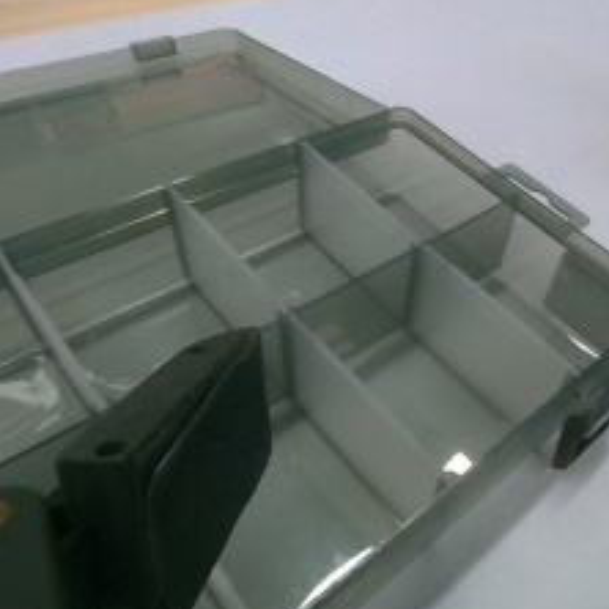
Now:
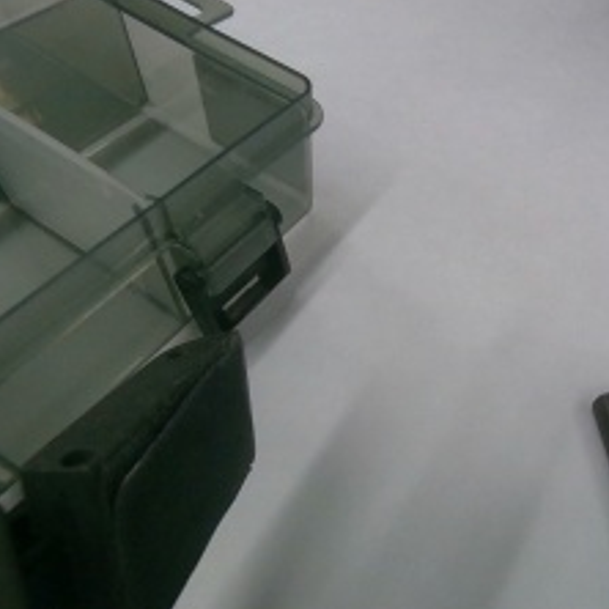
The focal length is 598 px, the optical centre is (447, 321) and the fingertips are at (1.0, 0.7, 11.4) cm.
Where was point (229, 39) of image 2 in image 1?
[598, 248]
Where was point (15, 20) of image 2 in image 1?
[459, 223]
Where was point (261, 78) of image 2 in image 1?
out of view
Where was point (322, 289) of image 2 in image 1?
out of view
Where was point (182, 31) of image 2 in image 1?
[560, 233]
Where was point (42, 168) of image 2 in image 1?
[483, 326]
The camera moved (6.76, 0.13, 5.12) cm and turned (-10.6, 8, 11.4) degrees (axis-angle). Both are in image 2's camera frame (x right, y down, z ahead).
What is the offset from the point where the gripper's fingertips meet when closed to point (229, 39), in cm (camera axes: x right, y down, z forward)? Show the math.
Same point in image 1: (598, 248)
Lens distortion: small
With the camera's turn undone = (598, 248) rotated by (10.6, -8, -11.4) degrees = (488, 114)
Shift in x = 488 - 229 = 259 px
Pixels from centre = 488 - 447 = 41 px
Depth = (focal length * move right - pixels from centre * move ahead) / shift = (598 * 6.76 - 41 * 5.12) / 259 = (4042.48 - 209.92) / 259 = 3832.56 / 259 = 14.8 cm
Right of the camera = (x - centre x) * depth / focal length = (229 - 447) * 14.8 / 598 = -5.4 cm
Down from the camera = (y - centre y) * depth / focal length = (39 - 321) * 14.8 / 598 = -7.0 cm
From the fingertips = (right, down, depth) - fingertips = (-5.4, -7.0, 14.8) - (1.0, 0.7, 11.4) = (-6.4, -7.7, 3.4) cm
Is that point where the fingertips would close? no
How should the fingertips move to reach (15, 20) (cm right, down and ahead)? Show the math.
Same point in image 1: (459, 223)
Lens distortion: small
With the camera's turn undone = (459, 223) rotated by (10.6, -8, -11.4) degrees = (342, 112)
Shift in x = 342 - 15 = 327 px
Pixels from centre = 342 - 447 = -105 px
Depth = (focal length * move right - pixels from centre * move ahead) / shift = (598 * 6.76 - (-105) * 5.12) / 327 = (4042.48 - (-537.6)) / 327 = 4580.08 / 327 = 14.0 cm
Right of the camera ~ -10.3 cm
Down from the camera ~ -7.1 cm
From the fingertips = (right, down, depth) - fingertips = (-10.3, -7.1, 14.0) - (1.0, 0.7, 11.4) = (-11.3, -7.8, 2.6) cm
Is that point where the fingertips would close? no
